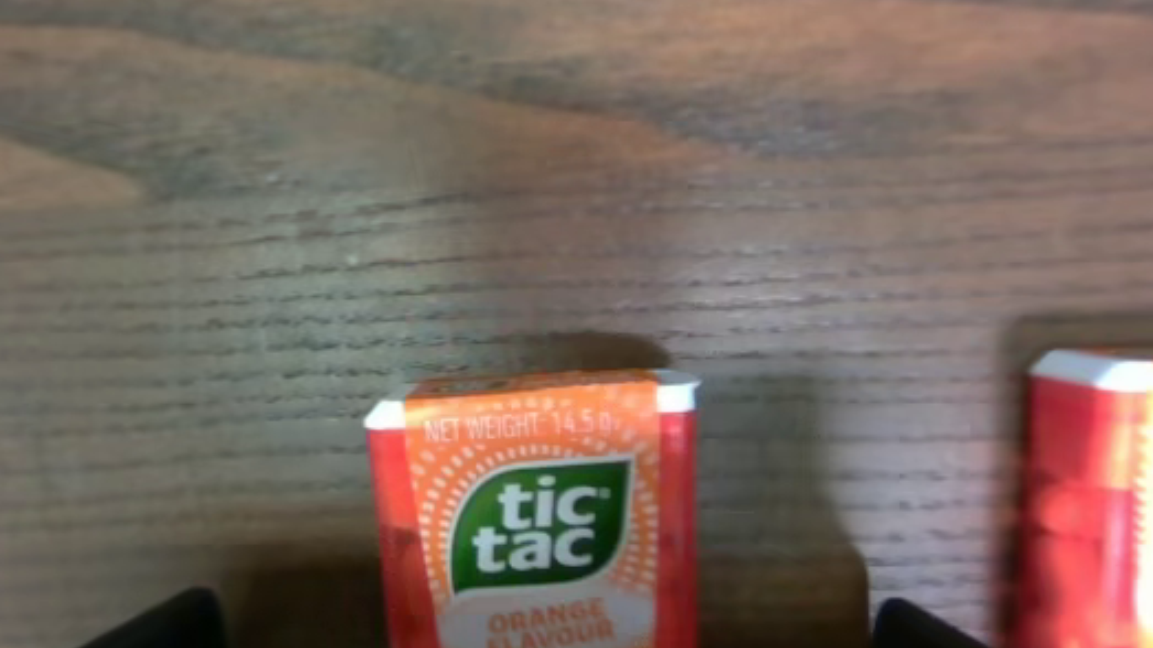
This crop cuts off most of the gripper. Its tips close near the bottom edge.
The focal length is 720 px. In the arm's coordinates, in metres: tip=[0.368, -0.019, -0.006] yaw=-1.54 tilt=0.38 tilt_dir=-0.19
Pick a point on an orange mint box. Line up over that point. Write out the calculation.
Orange mint box: pixel (534, 463)
Where the gripper would land: (533, 643)
Offset right in the image ≈ 0.000 m
Offset up in the image ≈ 0.028 m
Image right, in the arm's axes = (cos(yaw), sin(yaw)) = (cos(-1.54), sin(-1.54)) = (0.031, -1.000)
Image up, in the arm's axes = (-sin(yaw), cos(yaw)) = (1.000, 0.031)
Move = offset right * image right + offset up * image up = 0.000 * (0.031, -1.000) + 0.028 * (1.000, 0.031) = (0.028, 0.001) m
Goal = tip + move = (0.368, -0.019) + (0.028, 0.001) = (0.396, -0.018) m
Length of the move = sqrt(0.028^2 + 0.001^2) = 0.028 m
Lined up before moving (within 0.02 m)? 0.028 >= 0.02, so no
